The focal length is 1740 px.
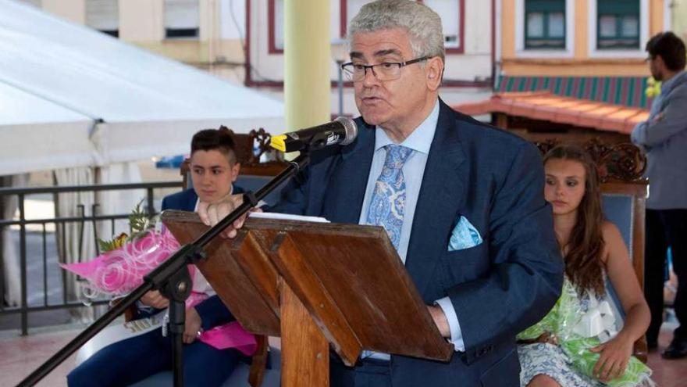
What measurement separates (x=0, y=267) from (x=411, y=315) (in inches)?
306

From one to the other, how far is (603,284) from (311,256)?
7.81 feet

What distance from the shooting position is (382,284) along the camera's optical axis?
3394 millimetres

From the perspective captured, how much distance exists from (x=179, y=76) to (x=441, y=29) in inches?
418

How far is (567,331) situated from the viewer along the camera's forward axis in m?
5.58

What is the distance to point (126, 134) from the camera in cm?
1156

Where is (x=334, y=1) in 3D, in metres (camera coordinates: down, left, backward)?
(-4.02, 0.19, -36.67)

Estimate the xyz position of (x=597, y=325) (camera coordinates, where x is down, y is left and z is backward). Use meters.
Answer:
(0.42, -0.81, -5.58)

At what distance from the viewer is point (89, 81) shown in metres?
12.3

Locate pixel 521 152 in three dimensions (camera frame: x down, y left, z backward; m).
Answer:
(-0.09, -0.41, -3.97)

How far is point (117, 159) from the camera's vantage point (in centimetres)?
1154

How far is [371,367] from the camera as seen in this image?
4.03m

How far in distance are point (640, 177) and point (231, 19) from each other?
3162 centimetres

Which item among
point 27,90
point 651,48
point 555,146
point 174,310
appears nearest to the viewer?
point 174,310

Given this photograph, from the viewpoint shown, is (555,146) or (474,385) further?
(555,146)

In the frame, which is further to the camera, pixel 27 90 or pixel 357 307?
pixel 27 90

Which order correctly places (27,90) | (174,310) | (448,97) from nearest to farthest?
(174,310)
(27,90)
(448,97)

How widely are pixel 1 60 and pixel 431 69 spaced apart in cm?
843

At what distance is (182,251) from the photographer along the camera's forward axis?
342 cm

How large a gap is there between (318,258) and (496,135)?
2.43 feet

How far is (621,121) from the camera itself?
82.7 feet

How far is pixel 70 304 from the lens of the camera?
10.9 meters

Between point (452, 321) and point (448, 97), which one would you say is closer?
point (452, 321)
